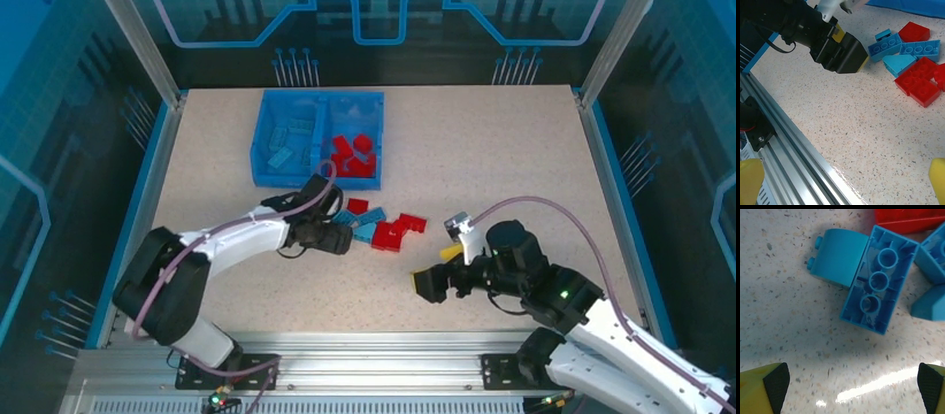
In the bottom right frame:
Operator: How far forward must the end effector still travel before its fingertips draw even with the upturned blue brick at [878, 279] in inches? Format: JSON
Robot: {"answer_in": 1.8}
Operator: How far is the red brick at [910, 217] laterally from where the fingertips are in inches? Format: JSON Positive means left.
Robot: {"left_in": -1.5}
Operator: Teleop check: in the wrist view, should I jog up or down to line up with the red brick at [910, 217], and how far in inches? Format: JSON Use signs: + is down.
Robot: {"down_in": -3.1}
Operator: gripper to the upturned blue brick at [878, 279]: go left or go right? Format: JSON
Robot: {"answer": "right"}
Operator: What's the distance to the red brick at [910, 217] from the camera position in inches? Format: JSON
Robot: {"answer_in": 4.2}
